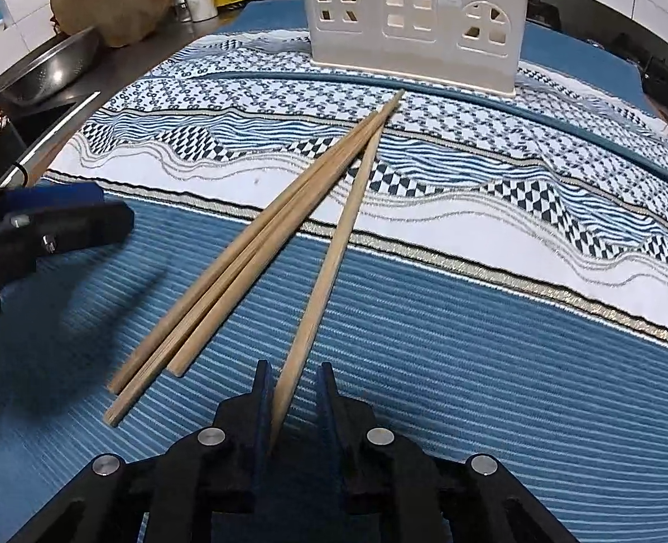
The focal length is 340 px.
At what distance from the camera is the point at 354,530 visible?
0.319 ft

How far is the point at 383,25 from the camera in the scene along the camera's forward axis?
0.760 ft

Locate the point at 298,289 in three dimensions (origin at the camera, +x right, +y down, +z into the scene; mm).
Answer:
(-16, 8, 155)

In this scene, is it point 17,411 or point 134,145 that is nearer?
point 17,411

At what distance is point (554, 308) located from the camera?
0.14m

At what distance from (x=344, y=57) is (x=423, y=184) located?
0.558 feet

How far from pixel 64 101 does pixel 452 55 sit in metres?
0.61

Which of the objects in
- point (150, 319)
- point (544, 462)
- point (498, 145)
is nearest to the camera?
point (544, 462)

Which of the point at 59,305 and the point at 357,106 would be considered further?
the point at 357,106

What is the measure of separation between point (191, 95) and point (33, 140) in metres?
0.39

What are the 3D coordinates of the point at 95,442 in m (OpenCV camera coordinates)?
(-0.106, 0.078, 0.114)

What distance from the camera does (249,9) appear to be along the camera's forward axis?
46.7 cm

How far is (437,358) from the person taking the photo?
5.26 inches

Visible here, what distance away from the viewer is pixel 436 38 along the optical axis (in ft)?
0.74

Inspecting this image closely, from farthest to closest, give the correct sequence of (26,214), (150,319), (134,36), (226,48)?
(134,36)
(226,48)
(150,319)
(26,214)

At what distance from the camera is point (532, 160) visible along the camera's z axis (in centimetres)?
19.7

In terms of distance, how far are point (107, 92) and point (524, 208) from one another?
0.55 metres

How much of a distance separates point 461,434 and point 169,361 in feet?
0.42

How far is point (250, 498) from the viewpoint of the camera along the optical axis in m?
0.06

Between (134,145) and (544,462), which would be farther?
(134,145)

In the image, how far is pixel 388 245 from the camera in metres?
0.17

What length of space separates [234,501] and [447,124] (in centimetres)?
24.9

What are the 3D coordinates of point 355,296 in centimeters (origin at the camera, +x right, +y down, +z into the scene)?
(0.9, 1.1, 15.2)
